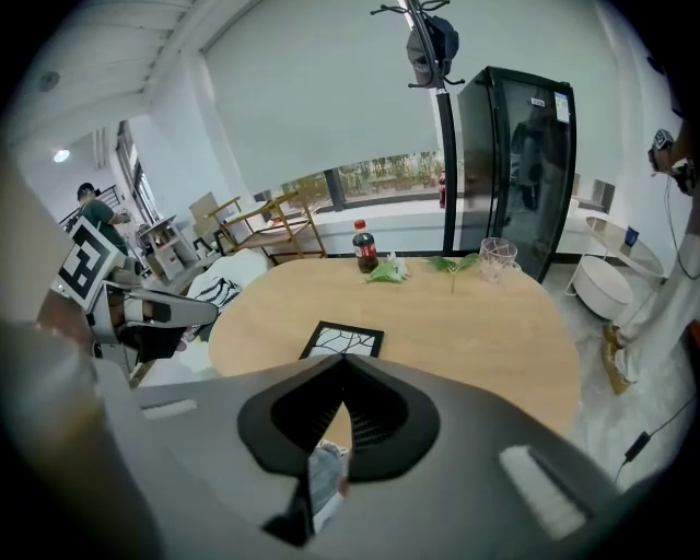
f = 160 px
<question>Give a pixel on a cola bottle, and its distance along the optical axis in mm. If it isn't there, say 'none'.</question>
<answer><363, 248>, 423 mm</answer>
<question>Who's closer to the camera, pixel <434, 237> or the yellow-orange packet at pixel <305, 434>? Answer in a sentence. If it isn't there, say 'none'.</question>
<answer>none</answer>
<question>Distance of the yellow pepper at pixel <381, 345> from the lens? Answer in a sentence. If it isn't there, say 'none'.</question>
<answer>none</answer>
